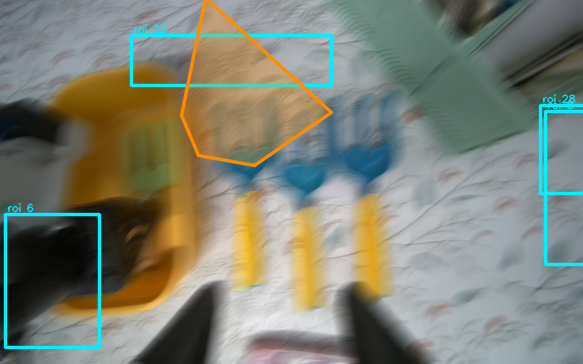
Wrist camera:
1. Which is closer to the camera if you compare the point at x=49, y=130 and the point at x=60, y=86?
point at x=49, y=130
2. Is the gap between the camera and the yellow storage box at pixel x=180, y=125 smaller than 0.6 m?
Yes
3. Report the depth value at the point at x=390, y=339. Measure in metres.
0.06
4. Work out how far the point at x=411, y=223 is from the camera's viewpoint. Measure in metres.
0.24
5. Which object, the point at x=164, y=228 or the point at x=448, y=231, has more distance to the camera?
point at x=164, y=228
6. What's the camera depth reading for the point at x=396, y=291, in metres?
0.24
